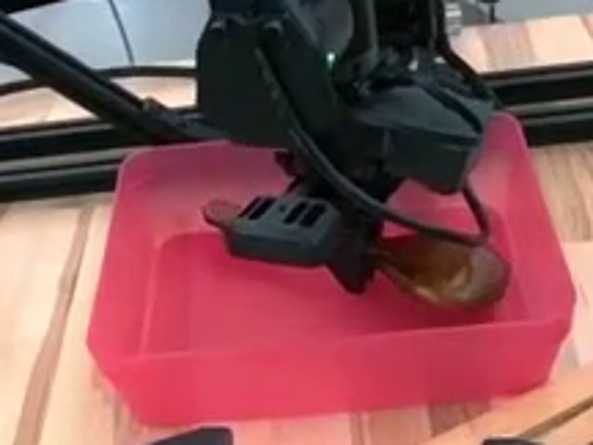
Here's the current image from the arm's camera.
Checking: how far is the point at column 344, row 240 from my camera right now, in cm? roughly 50 cm
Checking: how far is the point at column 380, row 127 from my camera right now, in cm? roughly 45 cm
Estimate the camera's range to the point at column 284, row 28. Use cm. roughly 38 cm
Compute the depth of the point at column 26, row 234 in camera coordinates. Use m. roughly 0.65 m
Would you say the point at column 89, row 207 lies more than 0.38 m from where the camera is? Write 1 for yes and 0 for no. 1
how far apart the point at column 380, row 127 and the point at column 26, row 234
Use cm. roughly 31 cm
